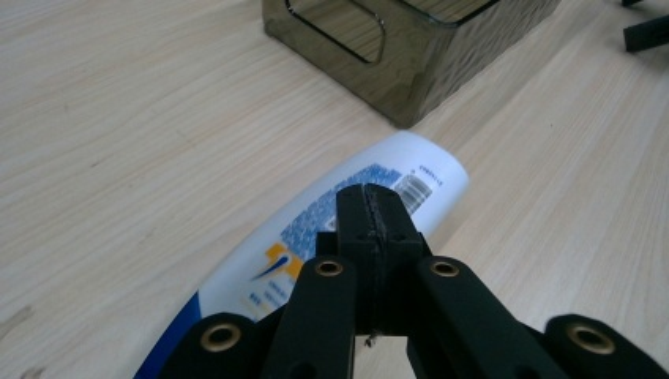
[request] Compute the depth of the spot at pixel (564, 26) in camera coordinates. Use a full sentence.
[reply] In this image, the depth of the spot at pixel (564, 26) is roughly 338 millimeters.
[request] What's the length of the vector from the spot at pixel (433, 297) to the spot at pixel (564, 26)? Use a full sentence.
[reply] In the real scene, the spot at pixel (433, 297) and the spot at pixel (564, 26) are separated by 391 millimeters, point to point.
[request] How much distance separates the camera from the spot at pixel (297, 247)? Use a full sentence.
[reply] The camera sees the spot at pixel (297, 247) at a depth of 143 millimeters.
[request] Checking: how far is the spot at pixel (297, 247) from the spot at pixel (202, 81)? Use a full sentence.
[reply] The real-world distance between the spot at pixel (297, 247) and the spot at pixel (202, 81) is approximately 155 millimeters.
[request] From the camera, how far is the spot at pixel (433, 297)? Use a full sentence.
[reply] The depth of the spot at pixel (433, 297) is 63 millimeters.
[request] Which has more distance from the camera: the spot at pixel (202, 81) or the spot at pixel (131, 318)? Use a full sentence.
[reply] Ranking the spot at pixel (131, 318) and the spot at pixel (202, 81) by depth, the farther comes out as the spot at pixel (202, 81).
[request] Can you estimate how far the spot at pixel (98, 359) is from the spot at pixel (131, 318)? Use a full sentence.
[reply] The estimated distance from the spot at pixel (98, 359) to the spot at pixel (131, 318) is 18 millimeters.
